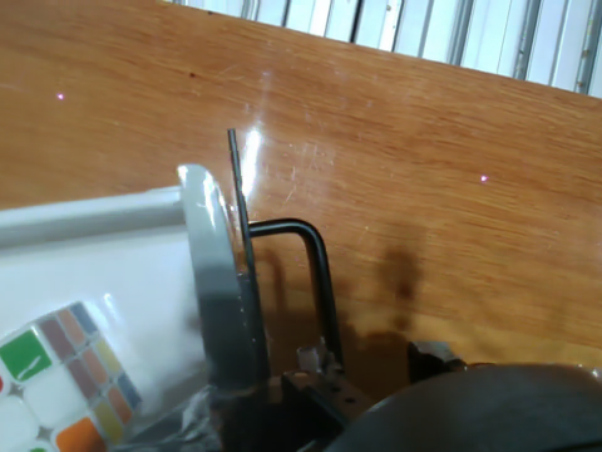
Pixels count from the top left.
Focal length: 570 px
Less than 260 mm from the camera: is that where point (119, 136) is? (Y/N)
N
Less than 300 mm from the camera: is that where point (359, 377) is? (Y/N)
N
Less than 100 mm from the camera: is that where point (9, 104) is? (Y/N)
N
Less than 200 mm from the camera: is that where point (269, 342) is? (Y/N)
N
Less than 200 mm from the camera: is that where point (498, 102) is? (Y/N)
N
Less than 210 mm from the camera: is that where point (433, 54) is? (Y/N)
N
